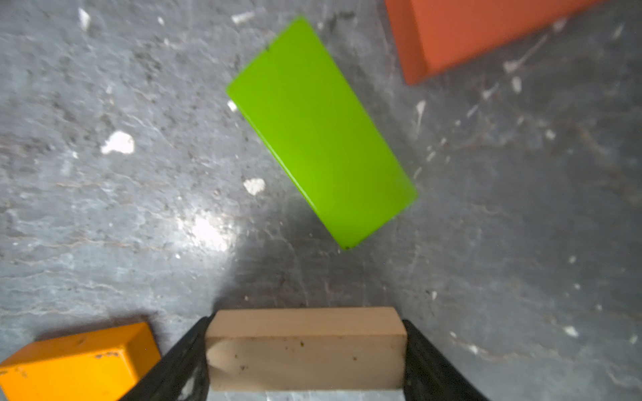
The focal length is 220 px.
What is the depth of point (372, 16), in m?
0.07
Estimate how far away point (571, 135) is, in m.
0.08
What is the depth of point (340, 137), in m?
0.07
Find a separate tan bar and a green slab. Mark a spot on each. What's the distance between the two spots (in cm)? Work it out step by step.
Separate tan bar: at (324, 348), depth ≈ 8.2 cm
Green slab: at (293, 95), depth ≈ 6.5 cm
Gap in the image plane ≈ 8.0 cm
Depth gap = 8.2 - 6.5 = 1.7 cm
Straight-line distance = √(gap in the image plane² + depth gap²) = √(8.0² + 1.7²) = 8.2 cm
